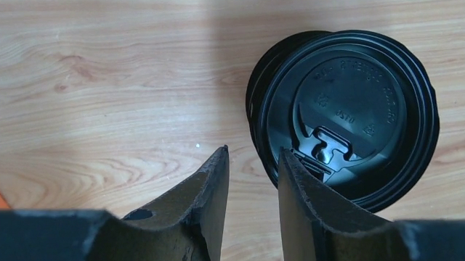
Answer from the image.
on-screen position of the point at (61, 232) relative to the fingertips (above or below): Below.
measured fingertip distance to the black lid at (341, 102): 53 mm.
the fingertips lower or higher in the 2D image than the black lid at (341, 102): Lower.
